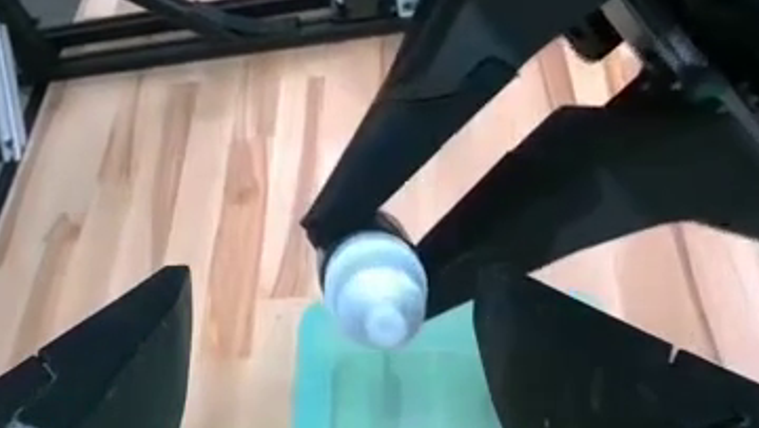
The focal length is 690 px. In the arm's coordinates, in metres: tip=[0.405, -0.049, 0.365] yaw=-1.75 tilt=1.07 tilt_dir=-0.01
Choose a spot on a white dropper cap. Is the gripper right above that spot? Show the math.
White dropper cap: pixel (372, 285)
Spot straight below the gripper: (349, 302)
Error right in the picture ≈ 0.004 m
Error up in the picture ≈ 0.002 m
Picture right, in the arm's axes = (cos(yaw), sin(yaw)) = (cos(-1.75), sin(-1.75)) = (-0.178, -0.984)
Picture up, in the arm's axes = (-sin(yaw), cos(yaw)) = (0.984, -0.178)
Move = error right · picture right + error up · picture up = 0.004 · (-0.178, -0.984) + 0.002 · (0.984, -0.178) = (0.001, -0.004) m
New position = tip + move = (0.405, -0.049) + (0.001, -0.004) = (0.406, -0.053) m
Distance to move = √(0.001² + (-0.004)²) = 0.004 m
Lined up (within 0.02 m)? 0.004 < 0.02, so yes
